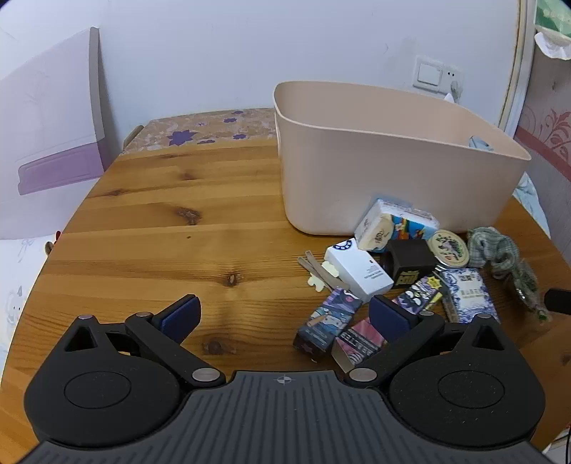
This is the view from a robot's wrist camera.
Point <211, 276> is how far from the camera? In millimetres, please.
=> 232 millimetres.
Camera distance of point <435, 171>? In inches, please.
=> 7.8 inches.
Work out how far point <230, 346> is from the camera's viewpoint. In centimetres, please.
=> 18.4 centimetres.
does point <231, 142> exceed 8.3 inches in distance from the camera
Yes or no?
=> Yes.
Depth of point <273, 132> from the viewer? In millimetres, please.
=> 476 millimetres.
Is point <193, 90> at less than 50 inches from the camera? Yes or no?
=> Yes.
